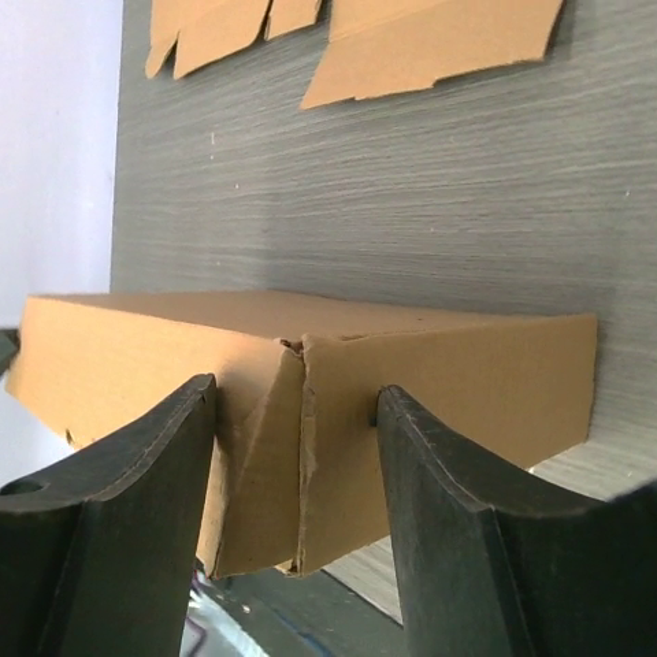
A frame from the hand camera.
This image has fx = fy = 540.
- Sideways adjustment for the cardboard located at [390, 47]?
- Close to 0.053 m right.
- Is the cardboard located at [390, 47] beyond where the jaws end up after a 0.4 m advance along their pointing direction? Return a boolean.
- False
